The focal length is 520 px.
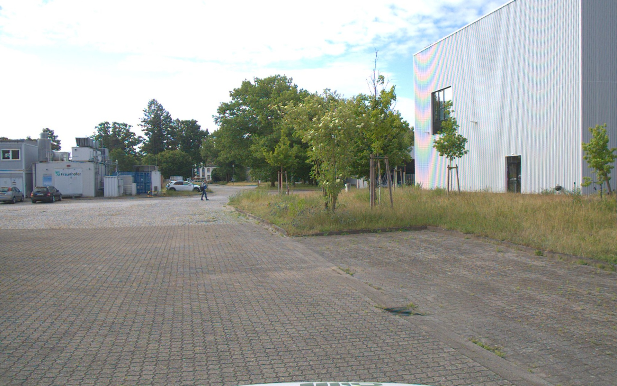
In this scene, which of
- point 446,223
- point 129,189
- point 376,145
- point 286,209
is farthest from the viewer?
point 129,189

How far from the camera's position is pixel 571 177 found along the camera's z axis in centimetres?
3449

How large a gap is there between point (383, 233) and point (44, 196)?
133ft

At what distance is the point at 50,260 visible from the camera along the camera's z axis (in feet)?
36.0

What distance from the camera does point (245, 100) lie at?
259 feet

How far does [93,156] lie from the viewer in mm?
57421

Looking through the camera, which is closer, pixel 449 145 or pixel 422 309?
pixel 422 309

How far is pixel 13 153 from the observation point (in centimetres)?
5271

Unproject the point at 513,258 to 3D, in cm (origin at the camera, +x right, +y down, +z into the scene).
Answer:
(393, 129, 1022)

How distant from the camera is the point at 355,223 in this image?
15.6 metres

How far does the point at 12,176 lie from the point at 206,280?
5246 centimetres

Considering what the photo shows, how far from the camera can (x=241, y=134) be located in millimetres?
78041

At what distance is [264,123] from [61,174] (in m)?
29.4

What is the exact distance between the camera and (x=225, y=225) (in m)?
18.5

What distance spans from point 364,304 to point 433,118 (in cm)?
4919

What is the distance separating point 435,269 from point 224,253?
15.8ft

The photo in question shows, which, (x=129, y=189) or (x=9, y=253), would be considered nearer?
(x=9, y=253)

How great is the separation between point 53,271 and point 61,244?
438cm

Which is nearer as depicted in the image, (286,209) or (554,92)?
(286,209)

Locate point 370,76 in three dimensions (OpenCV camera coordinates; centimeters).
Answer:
(188, -361, 1736)

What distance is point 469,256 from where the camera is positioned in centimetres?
1063

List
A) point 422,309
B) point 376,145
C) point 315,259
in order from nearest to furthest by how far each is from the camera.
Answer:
point 422,309, point 315,259, point 376,145

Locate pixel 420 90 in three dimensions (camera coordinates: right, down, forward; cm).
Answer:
(1153, -1028, 5612)
